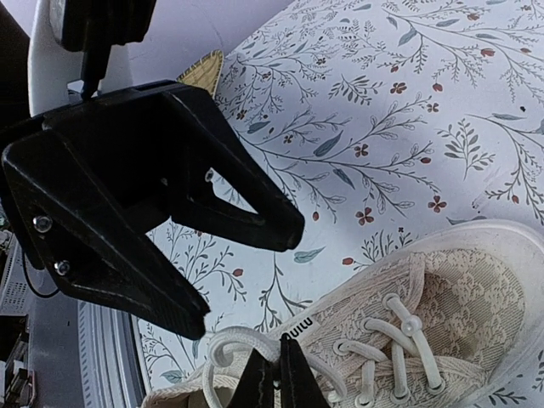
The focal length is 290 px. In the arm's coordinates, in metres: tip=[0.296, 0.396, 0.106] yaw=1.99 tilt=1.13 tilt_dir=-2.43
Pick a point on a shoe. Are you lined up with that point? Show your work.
Shoe: at (437, 325)
Going straight down, the gripper lands at: (277, 350)
Gap right in the picture ≈ 0.053 m
Gap up in the picture ≈ 0.007 m
Picture right, in the arm's axes = (cos(yaw), sin(yaw)) = (cos(1.99), sin(1.99)) = (-0.407, 0.913)
Picture up, in the arm's axes = (-sin(yaw), cos(yaw)) = (-0.913, -0.407)
Move = gap right · picture right + gap up · picture up = 0.053 · (-0.407, 0.913) + 0.007 · (-0.913, -0.407) = (-0.028, 0.046) m
Goal = tip + move = (0.296, 0.396) + (-0.028, 0.046) = (0.268, 0.442) m
Length of the move = √((-0.028)² + 0.046²) = 0.054 m
Lined up (within 0.02 m)? 0.054 ≥ 0.02, so no
